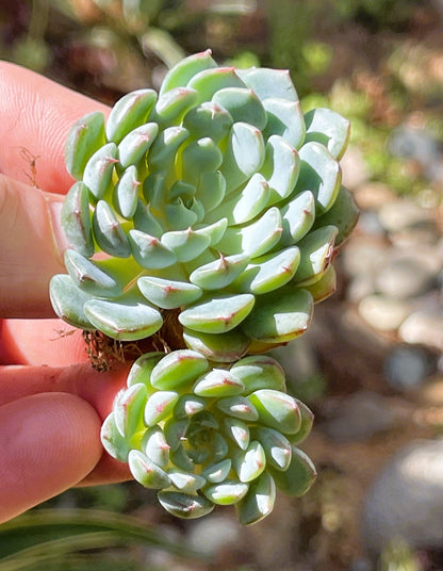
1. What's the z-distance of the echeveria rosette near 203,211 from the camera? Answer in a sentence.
In camera coordinates, the echeveria rosette near 203,211 has a depth of 8.5 inches.
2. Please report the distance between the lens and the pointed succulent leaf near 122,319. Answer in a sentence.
Along the camera's viewing axis, the pointed succulent leaf near 122,319 is 7.9 inches out.
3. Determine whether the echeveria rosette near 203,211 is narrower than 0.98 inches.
No
